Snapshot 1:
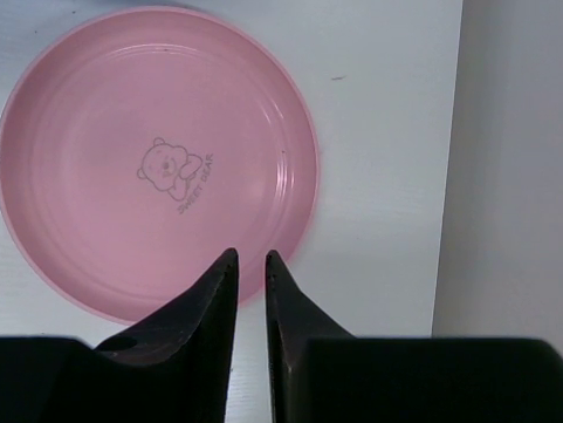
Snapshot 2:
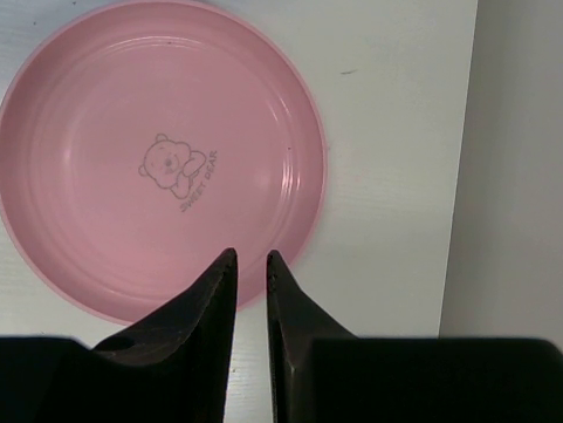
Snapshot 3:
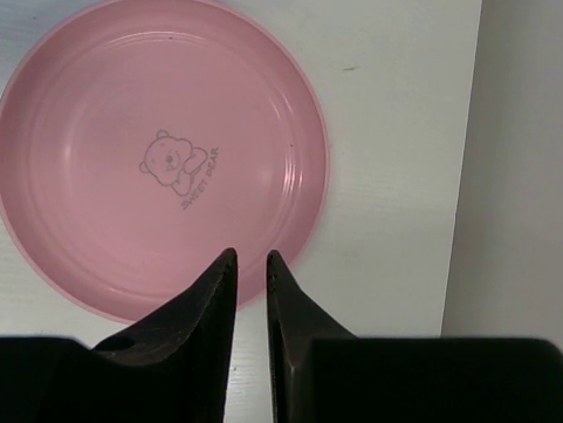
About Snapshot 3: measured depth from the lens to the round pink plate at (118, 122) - 27.9 centimeters.
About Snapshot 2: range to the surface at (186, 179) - 29.9 centimeters.
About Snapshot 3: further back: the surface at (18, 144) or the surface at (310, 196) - The surface at (310, 196).
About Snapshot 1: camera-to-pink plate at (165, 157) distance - 30.3 centimeters.
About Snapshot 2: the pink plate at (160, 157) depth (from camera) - 29.3 centimeters.
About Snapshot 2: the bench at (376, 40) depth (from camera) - 34.6 centimeters.
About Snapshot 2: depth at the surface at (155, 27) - 28.1 centimeters.
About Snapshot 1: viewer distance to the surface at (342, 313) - 36.1 centimeters.
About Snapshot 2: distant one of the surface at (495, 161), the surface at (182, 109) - The surface at (495, 161).
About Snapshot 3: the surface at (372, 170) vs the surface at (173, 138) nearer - The surface at (173, 138).
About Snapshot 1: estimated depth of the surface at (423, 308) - 38.8 centimeters.
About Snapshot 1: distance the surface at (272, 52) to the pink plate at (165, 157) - 11.0 centimeters.
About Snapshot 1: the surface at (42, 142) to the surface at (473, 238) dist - 34.1 centimeters.
